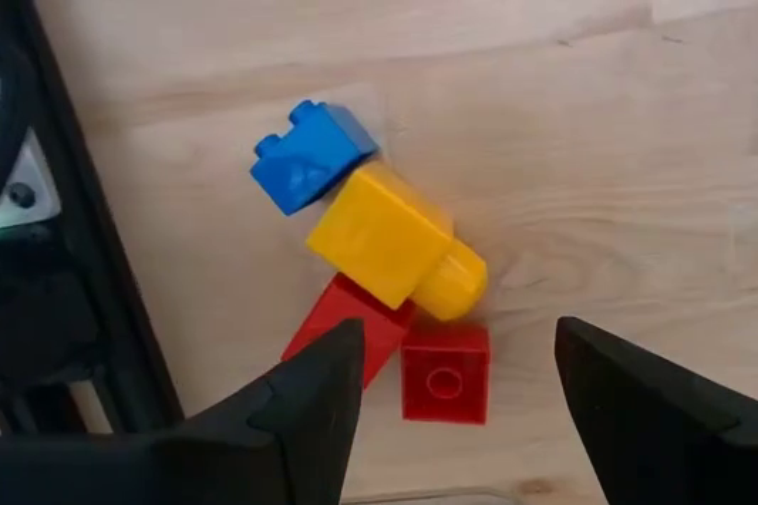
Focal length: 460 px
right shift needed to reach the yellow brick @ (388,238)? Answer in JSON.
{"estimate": false}

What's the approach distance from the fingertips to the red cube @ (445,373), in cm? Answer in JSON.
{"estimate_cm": 5.1}

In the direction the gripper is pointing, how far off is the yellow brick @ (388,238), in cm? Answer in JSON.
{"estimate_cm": 4.5}

